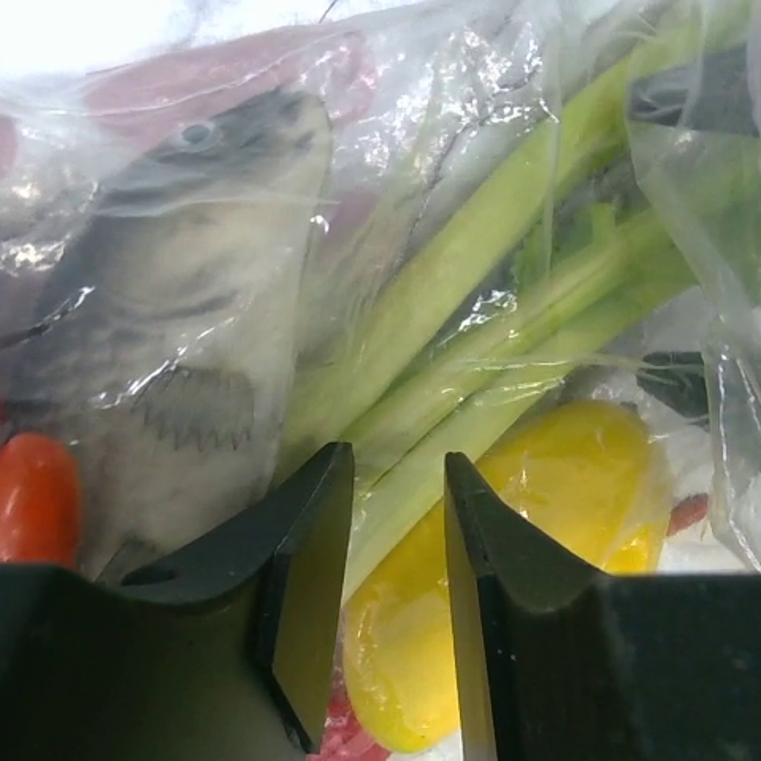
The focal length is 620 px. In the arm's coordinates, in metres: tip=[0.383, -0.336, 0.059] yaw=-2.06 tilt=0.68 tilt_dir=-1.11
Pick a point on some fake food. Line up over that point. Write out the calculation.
Fake food: at (543, 478)
Going straight down, the gripper lands at: (374, 446)
Offset right in the image: about 0.046 m
Offset up in the image: about -0.015 m
Image right, in the arm's axes = (cos(yaw), sin(yaw)) = (cos(-2.06), sin(-2.06)) = (-0.470, -0.883)
Image up, in the arm's axes = (-sin(yaw), cos(yaw)) = (0.883, -0.470)
Move = offset right * image right + offset up * image up = 0.046 * (-0.470, -0.883) + (-0.015) * (0.883, -0.470) = (-0.035, -0.034) m
New position = tip + move = (0.383, -0.336) + (-0.035, -0.034) = (0.348, -0.370) m
Distance to move = sqrt((-0.035)^2 + (-0.034)^2) = 0.049 m
Lined up before the move (within 0.02 m)? 0.049 >= 0.02, so no
